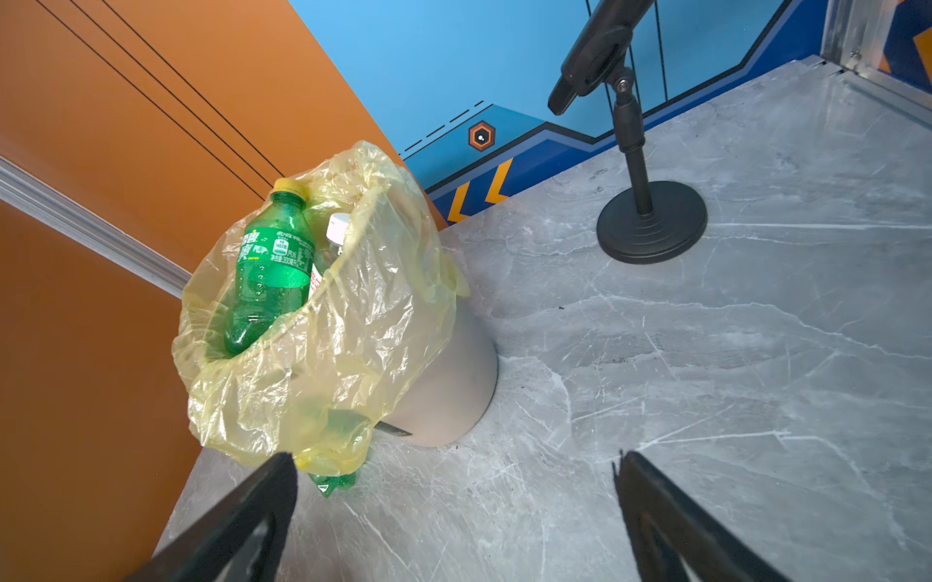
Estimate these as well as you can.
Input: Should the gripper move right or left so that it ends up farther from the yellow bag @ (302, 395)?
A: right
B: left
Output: A
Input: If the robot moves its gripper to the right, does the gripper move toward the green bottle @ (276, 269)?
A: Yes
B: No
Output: B
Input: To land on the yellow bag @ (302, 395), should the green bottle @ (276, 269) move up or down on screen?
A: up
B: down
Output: B
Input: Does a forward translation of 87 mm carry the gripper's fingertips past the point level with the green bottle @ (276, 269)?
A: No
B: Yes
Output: A
